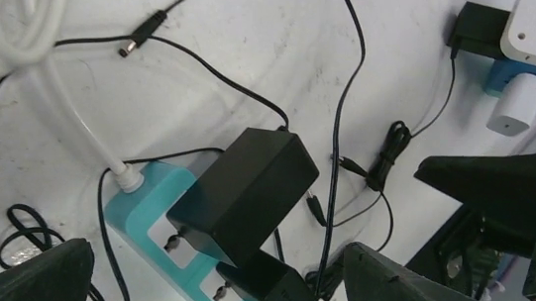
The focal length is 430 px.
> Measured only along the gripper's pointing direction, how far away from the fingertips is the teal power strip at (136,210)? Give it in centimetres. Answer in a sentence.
The forward offset of the teal power strip at (136,210) from the gripper's fingertips along the gripper's axis is 5.5 centimetres.
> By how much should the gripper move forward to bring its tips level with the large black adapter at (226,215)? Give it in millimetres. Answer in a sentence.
The approach depth from the fingertips to the large black adapter at (226,215) is about 41 millimetres.
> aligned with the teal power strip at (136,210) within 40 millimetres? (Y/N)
N.
